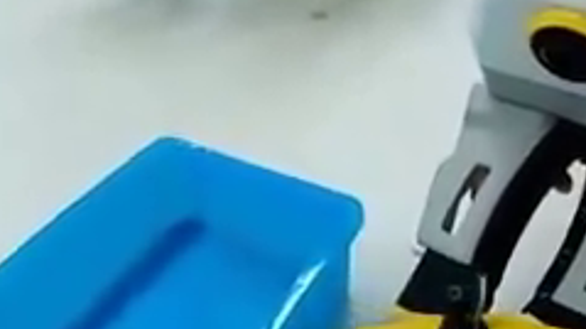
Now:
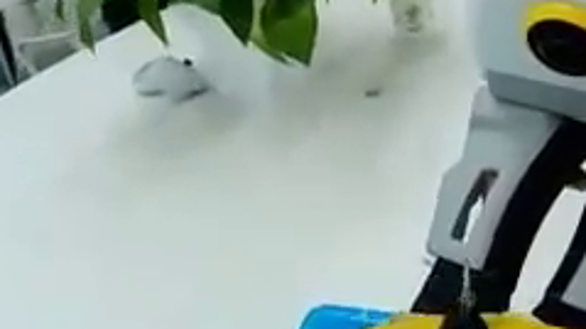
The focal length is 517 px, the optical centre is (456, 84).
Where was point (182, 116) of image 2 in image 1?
[149, 7]
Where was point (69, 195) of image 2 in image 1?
[29, 52]
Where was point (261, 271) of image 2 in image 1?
[158, 130]
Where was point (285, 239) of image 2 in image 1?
[189, 110]
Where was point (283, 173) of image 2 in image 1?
[212, 62]
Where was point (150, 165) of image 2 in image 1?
[105, 40]
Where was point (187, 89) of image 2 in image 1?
out of view
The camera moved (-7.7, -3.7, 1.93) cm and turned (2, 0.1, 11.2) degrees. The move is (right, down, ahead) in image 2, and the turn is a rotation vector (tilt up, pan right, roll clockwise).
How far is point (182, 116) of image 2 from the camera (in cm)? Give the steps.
In image 1: (149, 7)
Lens distortion: too large to triangulate
Depth ≈ 53.8 cm
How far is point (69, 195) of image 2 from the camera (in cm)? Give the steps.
In image 1: (29, 52)
Lens distortion: too large to triangulate
Depth ≈ 38.7 cm
